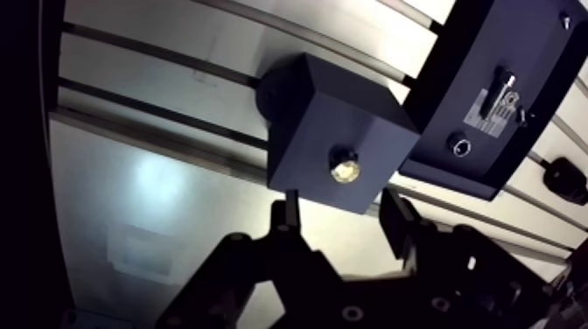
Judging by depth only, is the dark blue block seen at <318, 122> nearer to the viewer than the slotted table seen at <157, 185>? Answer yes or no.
yes
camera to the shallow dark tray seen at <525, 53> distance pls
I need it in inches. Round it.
approx. 9 in
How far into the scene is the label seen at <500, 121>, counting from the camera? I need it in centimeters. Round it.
approx. 26 cm
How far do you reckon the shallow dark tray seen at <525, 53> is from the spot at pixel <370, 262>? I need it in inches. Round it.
approx. 11 in
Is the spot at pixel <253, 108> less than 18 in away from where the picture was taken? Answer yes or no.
yes
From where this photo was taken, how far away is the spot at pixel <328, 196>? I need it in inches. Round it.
approx. 9 in
